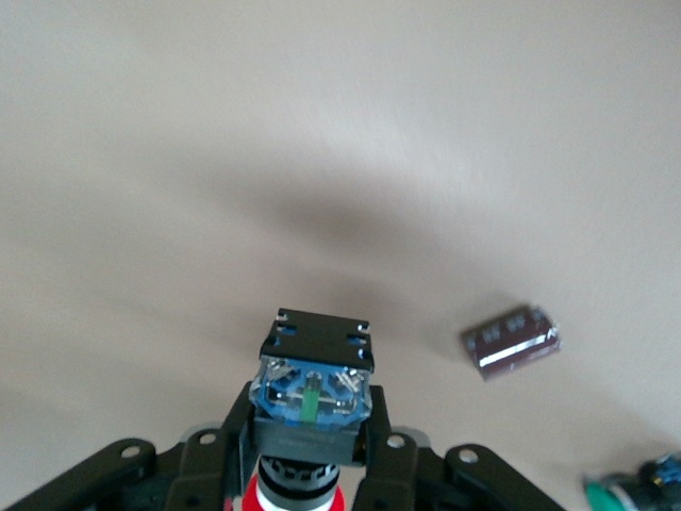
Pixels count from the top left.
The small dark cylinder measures 3 cm across.
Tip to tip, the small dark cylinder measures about 5 cm.
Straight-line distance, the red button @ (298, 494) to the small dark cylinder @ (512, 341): 16 cm.
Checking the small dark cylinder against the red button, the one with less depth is the red button.
